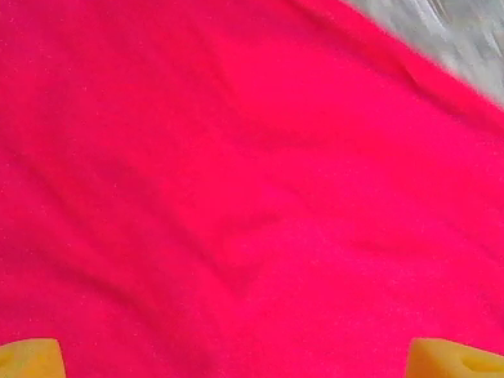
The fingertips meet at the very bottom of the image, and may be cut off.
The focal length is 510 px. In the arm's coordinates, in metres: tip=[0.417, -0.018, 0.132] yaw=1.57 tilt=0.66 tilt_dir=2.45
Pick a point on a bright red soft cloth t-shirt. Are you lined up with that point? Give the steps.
Bright red soft cloth t-shirt: pixel (101, 132)
Spot straight below the gripper: (103, 279)
Gap right in the picture: about -0.001 m
Gap up in the picture: about 0.058 m
Picture right, in the arm's axes = (cos(yaw), sin(yaw)) = (cos(1.57), sin(1.57)) = (0.001, 1.000)
Picture up, in the arm's axes = (-sin(yaw), cos(yaw)) = (-1.000, 0.001)
Move = gap right * picture right + gap up * picture up = -0.001 * (0.001, 1.000) + 0.058 * (-1.000, 0.001) = (-0.058, -0.001) m
New position = tip + move = (0.417, -0.018) + (-0.058, -0.001) = (0.359, -0.019) m
Distance to move = sqrt((-0.058)^2 + (-0.001)^2) = 0.058 m
Lined up (within 0.02 m)? 0.058 >= 0.02, so no
